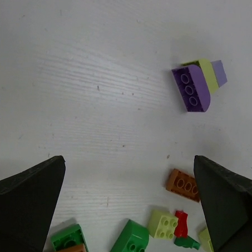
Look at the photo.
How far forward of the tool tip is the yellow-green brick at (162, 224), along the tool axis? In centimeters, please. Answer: 0.6 cm
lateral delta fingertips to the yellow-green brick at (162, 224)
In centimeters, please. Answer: Right: 4.0 cm
